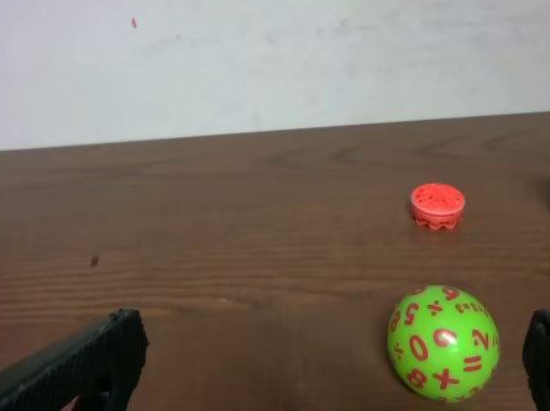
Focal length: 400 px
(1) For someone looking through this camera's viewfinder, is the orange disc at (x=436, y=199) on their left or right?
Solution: right
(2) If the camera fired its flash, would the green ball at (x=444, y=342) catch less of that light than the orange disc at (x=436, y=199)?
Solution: no
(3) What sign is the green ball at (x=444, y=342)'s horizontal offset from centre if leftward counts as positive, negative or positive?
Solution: negative
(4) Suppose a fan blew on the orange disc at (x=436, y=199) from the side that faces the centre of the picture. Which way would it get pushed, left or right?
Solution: right
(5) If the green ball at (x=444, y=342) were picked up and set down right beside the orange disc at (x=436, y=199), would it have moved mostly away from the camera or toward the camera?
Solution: away from the camera
